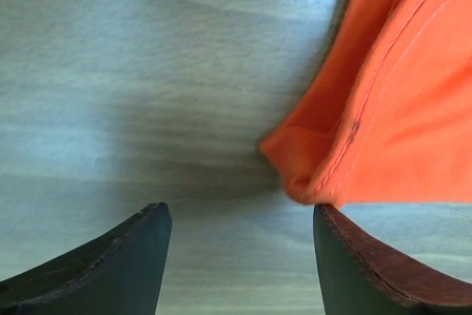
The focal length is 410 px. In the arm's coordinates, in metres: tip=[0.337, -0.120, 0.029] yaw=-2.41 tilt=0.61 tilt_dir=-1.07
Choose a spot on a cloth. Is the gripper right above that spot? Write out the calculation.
Cloth: at (449, 95)
Spot straight below the gripper: (236, 197)
Offset right in the image ~ 0.082 m
Offset up in the image ~ 0.039 m
Image right, in the arm's axes = (cos(yaw), sin(yaw)) = (cos(-2.41), sin(-2.41)) = (-0.744, -0.668)
Image up, in the arm's axes = (-sin(yaw), cos(yaw)) = (0.668, -0.744)
Move = offset right * image right + offset up * image up = 0.082 * (-0.744, -0.668) + 0.039 * (0.668, -0.744) = (-0.035, -0.084) m
Goal = tip + move = (0.337, -0.120) + (-0.035, -0.084) = (0.302, -0.204) m
Length of the move = sqrt((-0.035)**2 + (-0.084)**2) = 0.091 m
Lined up (within 0.02 m)? 0.091 >= 0.02, so no
